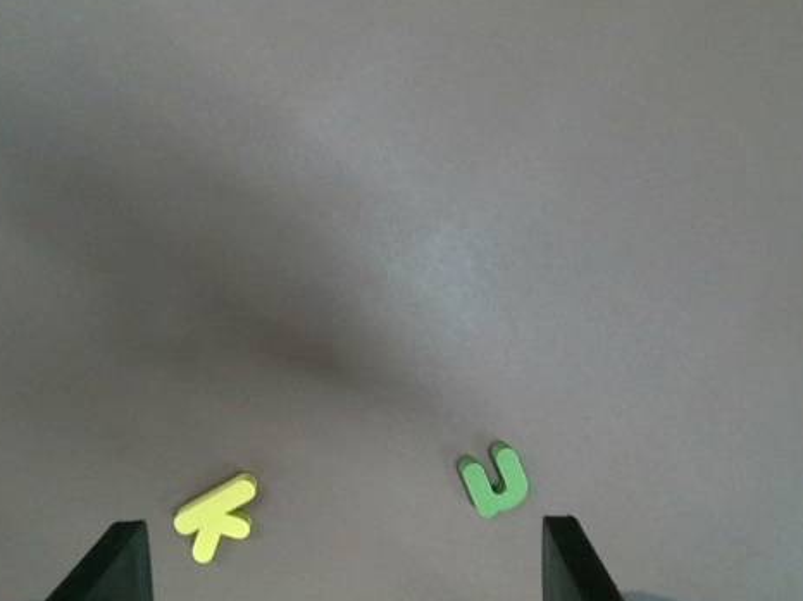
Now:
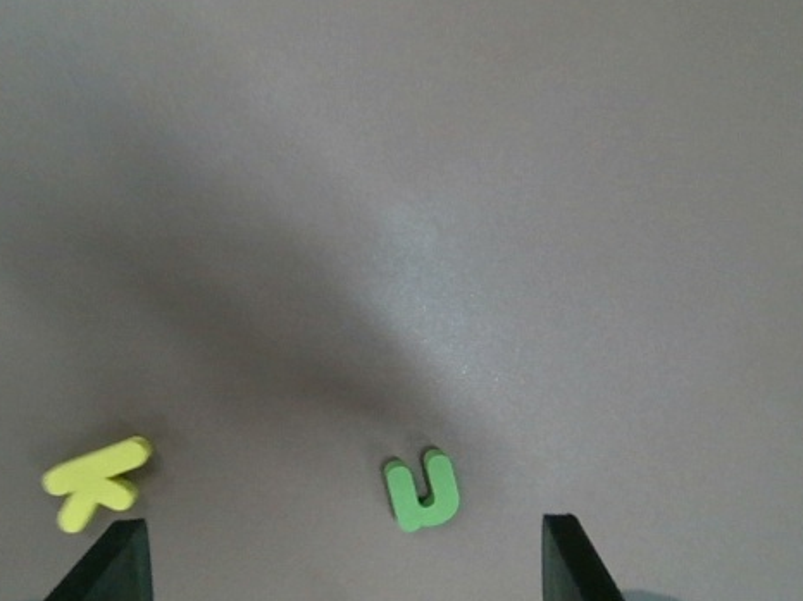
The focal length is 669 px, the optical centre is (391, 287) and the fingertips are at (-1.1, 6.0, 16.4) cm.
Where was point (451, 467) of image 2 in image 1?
[517, 457]
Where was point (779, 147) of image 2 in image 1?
[779, 132]
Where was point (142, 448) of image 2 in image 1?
[249, 483]
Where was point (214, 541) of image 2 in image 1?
[323, 550]
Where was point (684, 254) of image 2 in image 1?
[699, 237]
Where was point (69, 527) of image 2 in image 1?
[202, 559]
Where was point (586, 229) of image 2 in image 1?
[607, 227]
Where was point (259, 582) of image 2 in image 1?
[366, 577]
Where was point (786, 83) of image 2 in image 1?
[782, 72]
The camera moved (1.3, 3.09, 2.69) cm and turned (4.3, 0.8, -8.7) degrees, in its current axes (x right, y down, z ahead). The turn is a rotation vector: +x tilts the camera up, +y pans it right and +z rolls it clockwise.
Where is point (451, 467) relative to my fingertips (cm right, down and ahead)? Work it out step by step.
In image 1: (517, 457)
Lens distortion: small
Without the rotation = (517, 457) rotated by (-4.3, -0.8, 8.7) degrees = (479, 528)
Shift in y = 528 − 467 = 61 px
Pixels from centre = 528 − 287 = 241 px
Depth = (focal length × move down − pixels from centre × move ahead) / shift = (669 × 3.09 − 241 × 2.69) / 61 = (2067.21 − 648.29) / 61 = 1418.92 / 61 = 23.3 cm
Right of the camera = (x − centre x) × depth / focal length = (451 − 391) × 23.3 / 669 = 2.1 cm
Down from the camera = (y − centre y) × depth / focal length = (467 − 287) × 23.3 / 669 = 6.3 cm
From the fingertips = (right, down, depth) − fingertips = (2.1, 6.3, 23.3) − (-1.1, 6.0, 16.4) = (3.2, 0.3, 6.9) cm
Is that point where the fingertips would close? no
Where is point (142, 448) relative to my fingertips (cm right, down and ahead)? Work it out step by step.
In image 1: (249, 483)
Lens distortion: small
Without the rotation = (249, 483) rotated by (-4.3, -0.8, 8.7) degrees = (203, 514)
Shift in y = 514 − 448 = 66 px
Pixels from centre = 514 − 287 = 227 px
Depth = (focal length × move down − pixels from centre × move ahead) / shift = (669 × 3.09 − 227 × 2.69) / 66 = (2067.21 − 610.63) / 66 = 1456.58 / 66 = 22.1 cm
Right of the camera = (x − centre x) × depth / focal length = (142 − 391) × 22.1 / 669 = -8.2 cm
Down from the camera = (y − centre y) × depth / focal length = (448 − 287) × 22.1 / 669 = 5.3 cm
From the fingertips = (right, down, depth) − fingertips = (-8.2, 5.3, 22.1) − (-1.1, 6.0, 16.4) = (-7.1, -0.7, 5.7) cm
Is that point where the fingertips would close? no
